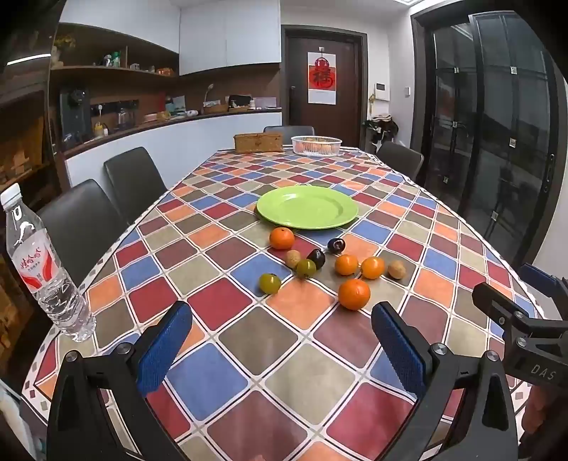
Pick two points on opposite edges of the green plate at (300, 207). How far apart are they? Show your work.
Real size ≈ 21.9 cm
Opposite edges: (256, 207), (358, 207)
Size in pixels = 358 - 256 = 102 px
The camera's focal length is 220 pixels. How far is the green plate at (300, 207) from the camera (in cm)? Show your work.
Depth = focal length · real size / size in pixels = 220 · 21.9 / 102 = 47.2 cm
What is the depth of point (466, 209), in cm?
116.9
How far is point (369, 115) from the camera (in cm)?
205.1
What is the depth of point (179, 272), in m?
0.314
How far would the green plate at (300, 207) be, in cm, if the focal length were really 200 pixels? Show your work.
Depth = focal length · real size / size in pixels = 200 · 21.9 / 102 = 42.9 cm
